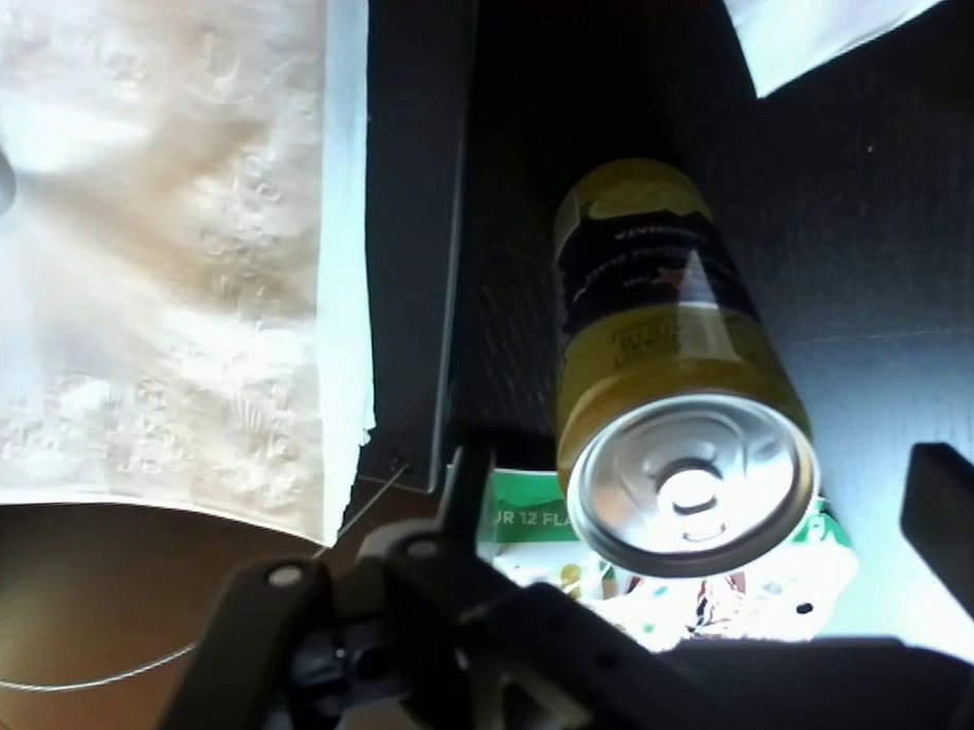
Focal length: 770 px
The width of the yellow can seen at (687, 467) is 5.0 centimetres.
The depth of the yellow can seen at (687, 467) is 16.0 centimetres.
